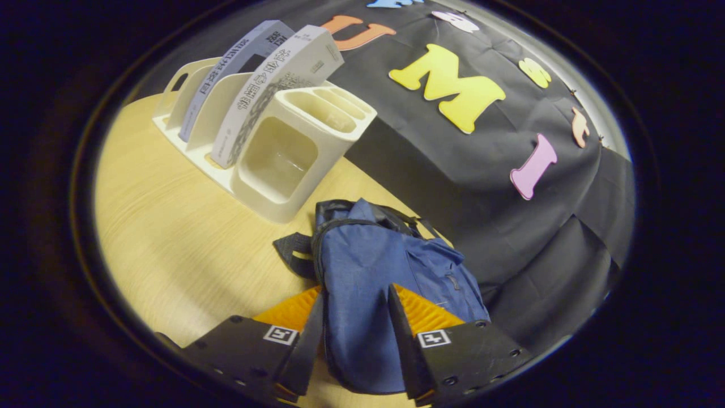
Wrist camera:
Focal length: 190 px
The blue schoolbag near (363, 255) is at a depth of 0.193 m.
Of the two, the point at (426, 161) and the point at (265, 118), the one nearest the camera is the point at (265, 118).
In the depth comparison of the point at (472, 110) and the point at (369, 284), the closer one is the point at (369, 284).
